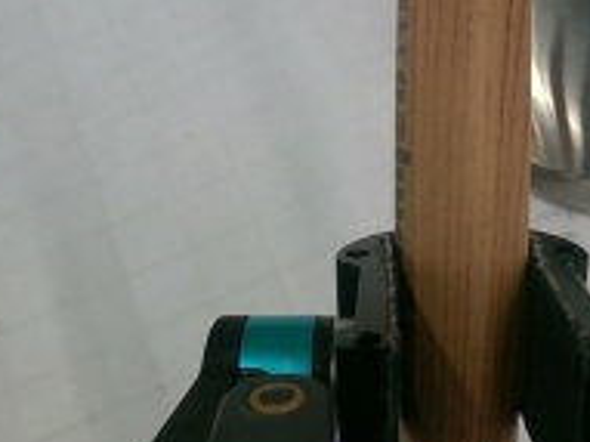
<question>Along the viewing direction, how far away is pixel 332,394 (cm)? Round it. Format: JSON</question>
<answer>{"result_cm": 7}</answer>
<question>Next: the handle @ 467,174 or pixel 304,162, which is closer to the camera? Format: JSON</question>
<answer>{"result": "handle @ 467,174"}</answer>
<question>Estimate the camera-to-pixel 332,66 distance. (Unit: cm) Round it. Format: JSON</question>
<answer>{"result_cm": 24}</answer>
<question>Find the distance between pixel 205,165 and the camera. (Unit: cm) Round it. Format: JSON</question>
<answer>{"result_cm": 24}</answer>
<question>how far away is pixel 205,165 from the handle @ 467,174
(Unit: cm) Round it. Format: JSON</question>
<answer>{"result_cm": 16}</answer>
